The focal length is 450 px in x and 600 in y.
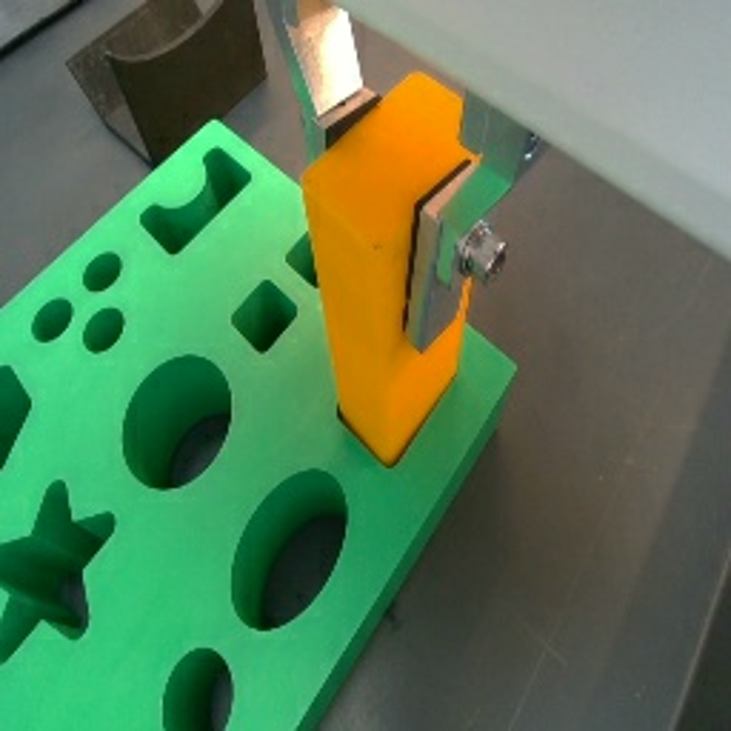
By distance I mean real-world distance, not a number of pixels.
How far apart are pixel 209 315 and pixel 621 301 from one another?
0.247 m

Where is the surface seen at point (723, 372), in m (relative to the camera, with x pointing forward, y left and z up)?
(0.256, -0.212, -0.002)

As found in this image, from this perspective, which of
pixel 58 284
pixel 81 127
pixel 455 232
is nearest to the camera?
pixel 455 232

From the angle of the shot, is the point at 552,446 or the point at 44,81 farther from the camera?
the point at 44,81

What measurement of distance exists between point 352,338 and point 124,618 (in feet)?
0.412

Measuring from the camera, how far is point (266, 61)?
1.305 feet

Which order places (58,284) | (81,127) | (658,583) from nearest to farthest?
(658,583), (58,284), (81,127)

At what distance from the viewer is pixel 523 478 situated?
240 millimetres

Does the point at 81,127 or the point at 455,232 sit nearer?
the point at 455,232

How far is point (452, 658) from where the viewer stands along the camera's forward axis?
0.209 metres

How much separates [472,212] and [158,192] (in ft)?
0.747

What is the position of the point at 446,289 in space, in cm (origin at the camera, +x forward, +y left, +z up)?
(13.1, -2.6, 1.7)

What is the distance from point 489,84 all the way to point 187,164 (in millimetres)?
250

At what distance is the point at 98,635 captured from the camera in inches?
6.86

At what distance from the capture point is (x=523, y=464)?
0.796 feet

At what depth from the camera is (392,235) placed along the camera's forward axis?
113 millimetres

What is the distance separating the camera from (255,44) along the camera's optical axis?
1.186 ft

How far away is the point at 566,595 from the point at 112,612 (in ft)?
0.669

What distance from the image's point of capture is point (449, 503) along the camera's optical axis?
0.775 feet

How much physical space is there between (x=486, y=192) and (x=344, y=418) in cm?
11.2

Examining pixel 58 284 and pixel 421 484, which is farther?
pixel 58 284

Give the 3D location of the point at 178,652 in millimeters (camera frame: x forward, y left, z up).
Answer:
(170, 69, -82)

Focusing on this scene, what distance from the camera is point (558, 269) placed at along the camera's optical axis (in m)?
0.292
